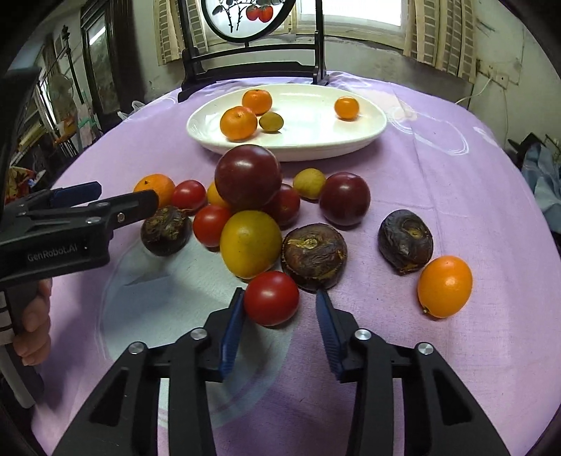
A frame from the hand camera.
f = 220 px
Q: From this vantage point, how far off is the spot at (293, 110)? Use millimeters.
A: 287
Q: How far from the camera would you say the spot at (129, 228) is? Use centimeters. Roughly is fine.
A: 17
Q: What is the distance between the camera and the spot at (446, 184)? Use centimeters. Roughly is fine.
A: 18
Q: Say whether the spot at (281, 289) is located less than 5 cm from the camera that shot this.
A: no
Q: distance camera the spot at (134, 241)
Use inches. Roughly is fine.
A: 6
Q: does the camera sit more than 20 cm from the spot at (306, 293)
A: no
